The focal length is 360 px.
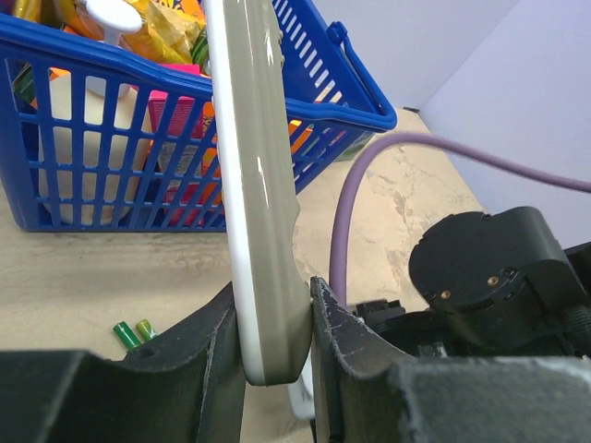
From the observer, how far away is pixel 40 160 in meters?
0.24

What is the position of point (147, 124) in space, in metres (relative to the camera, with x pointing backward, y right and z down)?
(-0.240, -0.104, -0.067)

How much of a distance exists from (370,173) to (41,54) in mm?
538

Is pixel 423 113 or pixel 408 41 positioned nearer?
pixel 408 41

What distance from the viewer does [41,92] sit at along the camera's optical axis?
185 millimetres

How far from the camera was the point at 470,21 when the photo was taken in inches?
31.23

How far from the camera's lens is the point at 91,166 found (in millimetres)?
250

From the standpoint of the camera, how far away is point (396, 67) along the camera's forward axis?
0.83 meters

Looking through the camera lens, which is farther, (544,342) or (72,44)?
(544,342)

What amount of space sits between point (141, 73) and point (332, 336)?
161 millimetres

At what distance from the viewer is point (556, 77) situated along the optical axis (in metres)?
0.73

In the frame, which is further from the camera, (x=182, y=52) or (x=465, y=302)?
(x=182, y=52)

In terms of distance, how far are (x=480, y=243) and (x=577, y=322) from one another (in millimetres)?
62

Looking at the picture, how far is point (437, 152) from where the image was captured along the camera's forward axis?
857mm

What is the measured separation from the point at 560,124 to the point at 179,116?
0.78 meters

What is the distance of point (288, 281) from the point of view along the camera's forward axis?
103mm

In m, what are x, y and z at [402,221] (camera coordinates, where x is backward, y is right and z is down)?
(-0.600, 0.168, -0.004)

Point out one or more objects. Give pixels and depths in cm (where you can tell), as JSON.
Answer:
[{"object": "remote control", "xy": [254, 185], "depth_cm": 10.1}, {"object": "purple cable", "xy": [445, 144]}]
